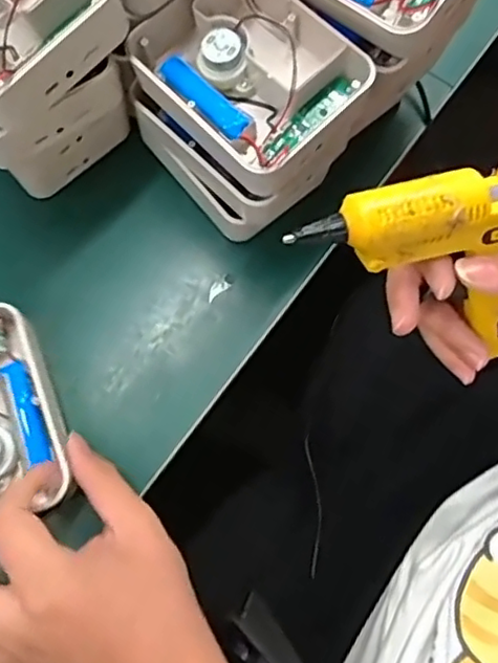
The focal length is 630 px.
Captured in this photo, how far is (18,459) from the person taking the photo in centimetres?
40.0

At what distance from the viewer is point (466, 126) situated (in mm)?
1466

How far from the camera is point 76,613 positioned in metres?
0.325

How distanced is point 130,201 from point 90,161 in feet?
0.199

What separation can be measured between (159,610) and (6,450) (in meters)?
0.128

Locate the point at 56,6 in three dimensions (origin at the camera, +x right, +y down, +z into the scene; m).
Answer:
(-0.104, -0.175, 0.309)

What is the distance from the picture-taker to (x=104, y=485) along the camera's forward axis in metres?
0.387

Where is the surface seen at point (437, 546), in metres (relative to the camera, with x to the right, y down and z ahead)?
(0.125, 0.138, 0.467)

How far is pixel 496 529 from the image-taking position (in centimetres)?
44.5

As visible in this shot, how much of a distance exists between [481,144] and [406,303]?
1.335m

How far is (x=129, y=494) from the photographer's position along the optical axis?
38.8cm

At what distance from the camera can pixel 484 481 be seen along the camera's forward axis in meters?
0.501

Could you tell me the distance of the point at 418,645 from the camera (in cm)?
44.2

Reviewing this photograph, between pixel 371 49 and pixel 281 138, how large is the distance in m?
0.082

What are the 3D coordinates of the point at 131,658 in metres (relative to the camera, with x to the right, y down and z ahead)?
(-0.060, 0.157, 0.345)

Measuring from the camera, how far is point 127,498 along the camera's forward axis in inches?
15.17
